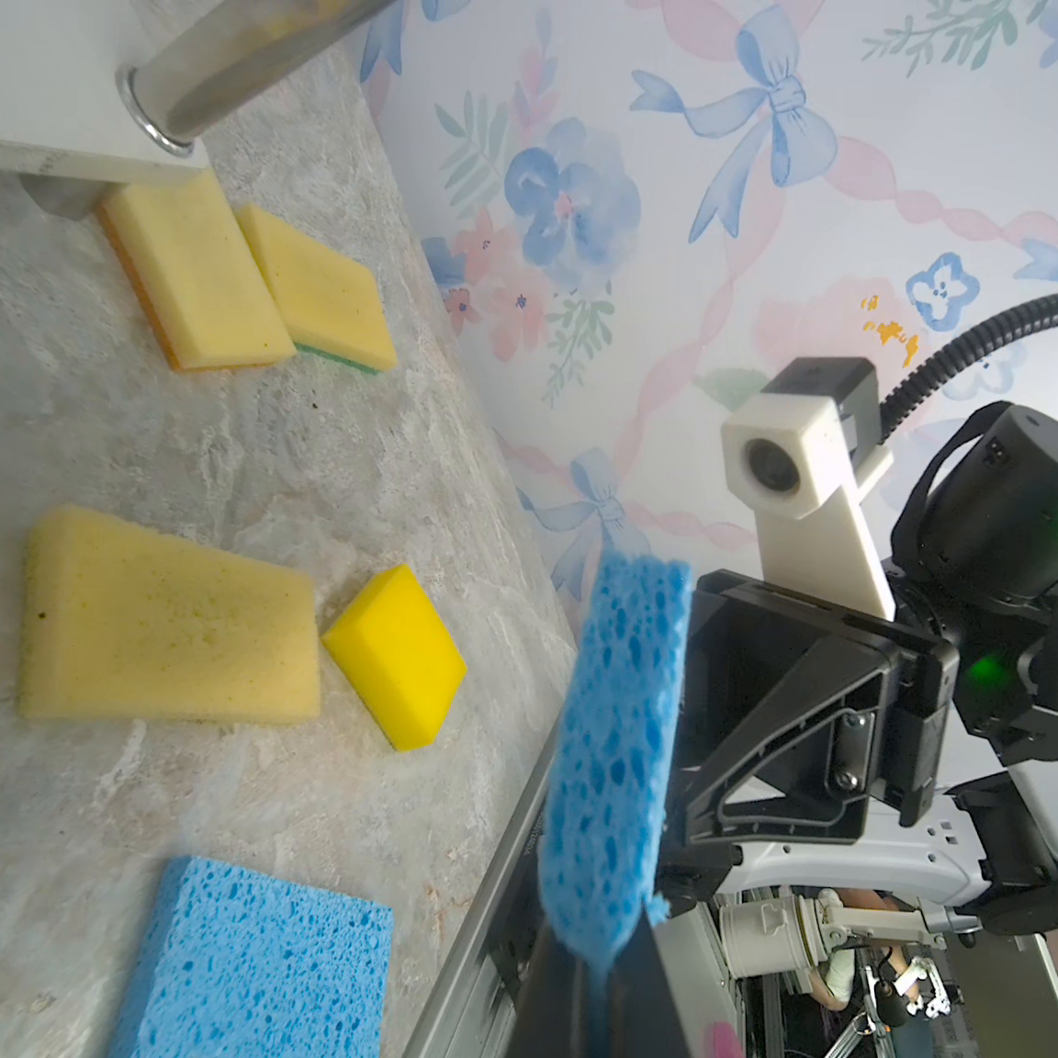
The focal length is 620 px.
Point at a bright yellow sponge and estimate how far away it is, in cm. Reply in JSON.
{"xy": [396, 652], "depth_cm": 36.1}
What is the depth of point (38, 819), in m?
0.20
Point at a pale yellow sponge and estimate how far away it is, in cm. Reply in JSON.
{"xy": [169, 629], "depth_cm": 24.4}
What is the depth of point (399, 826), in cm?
36.2
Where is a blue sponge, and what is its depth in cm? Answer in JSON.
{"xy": [249, 1016], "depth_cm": 23.9}
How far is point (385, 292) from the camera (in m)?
0.52
